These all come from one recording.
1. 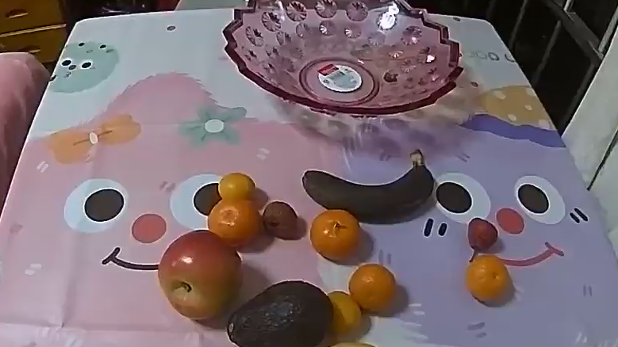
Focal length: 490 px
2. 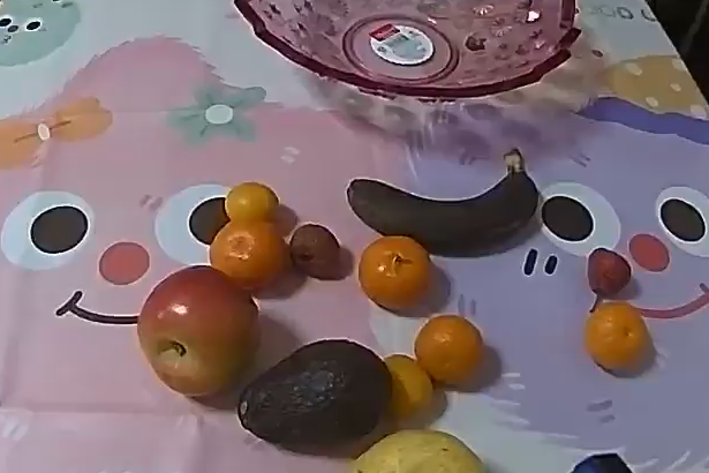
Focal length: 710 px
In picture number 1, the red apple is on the left.
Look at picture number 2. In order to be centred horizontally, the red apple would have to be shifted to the right.
